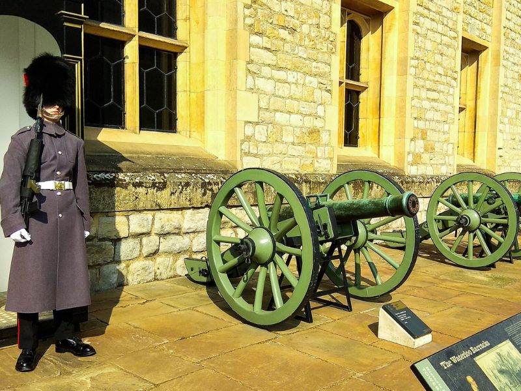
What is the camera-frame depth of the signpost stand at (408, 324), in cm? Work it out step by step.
Edge pixels: (377, 330), (432, 330)
Physical size across the view ≈ 33.4 cm
Size in pixels = 432 − 377 = 55 px
Focal length ≈ 550 px
Depth = focal length × physical size / size in pixels = 550 × 33.4 / 55 = 334.0 cm
